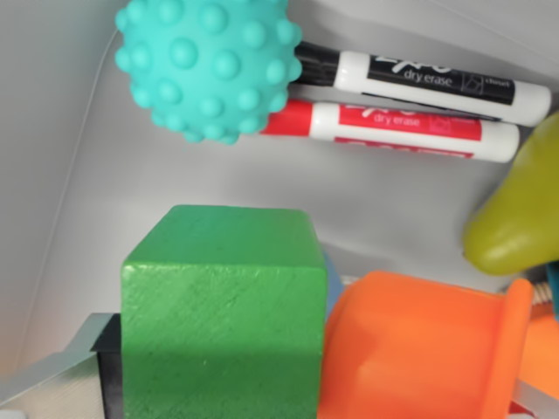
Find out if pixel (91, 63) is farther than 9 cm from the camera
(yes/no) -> Yes.
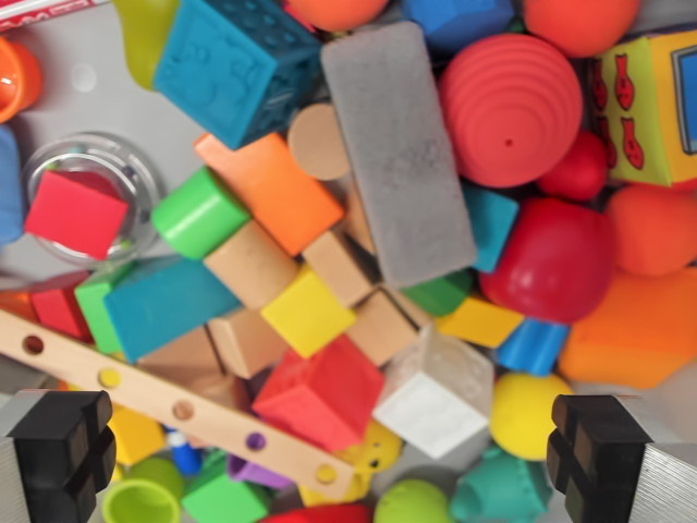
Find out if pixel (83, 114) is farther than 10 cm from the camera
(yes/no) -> Yes.
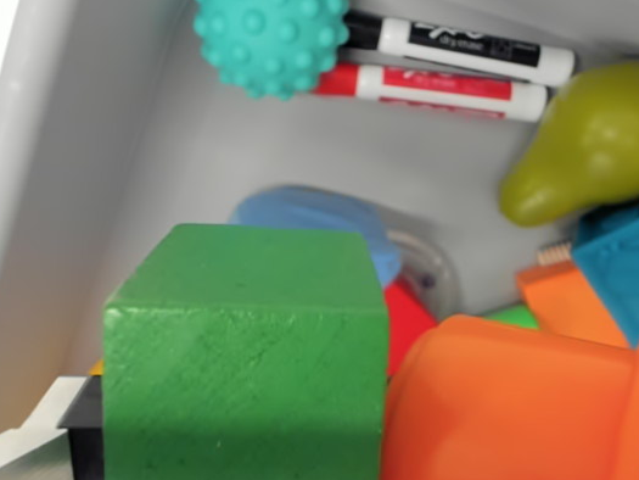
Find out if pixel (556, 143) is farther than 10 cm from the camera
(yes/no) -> Yes.
